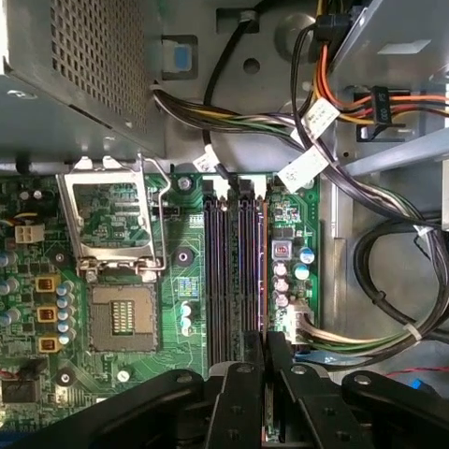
width (the processor socket seen at x=121, y=319) (cm): 4.0
the ram seen at x=263, y=271 depth (from camera) (cm): 21.1
